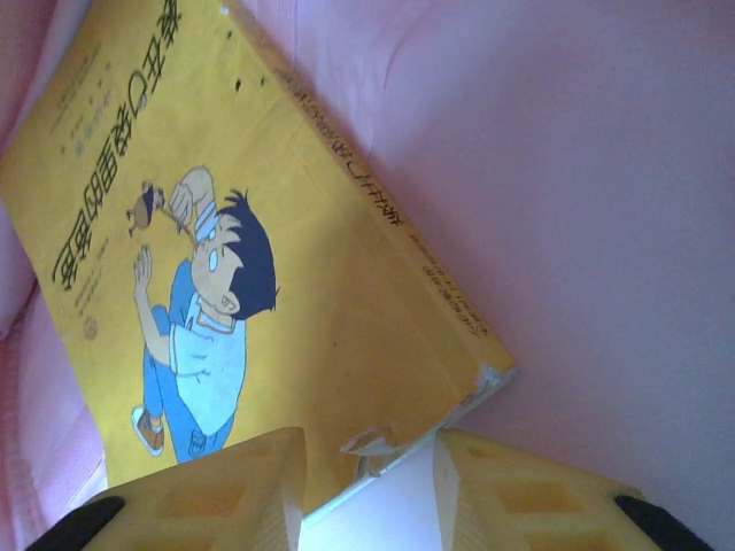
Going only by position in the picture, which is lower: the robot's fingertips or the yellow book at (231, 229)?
the robot's fingertips
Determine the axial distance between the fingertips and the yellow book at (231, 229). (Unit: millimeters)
59 mm
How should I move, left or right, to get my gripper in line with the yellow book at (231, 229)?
left
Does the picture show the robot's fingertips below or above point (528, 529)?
above
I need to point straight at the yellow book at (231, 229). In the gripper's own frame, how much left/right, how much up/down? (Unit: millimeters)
left by 41 mm and up by 28 mm
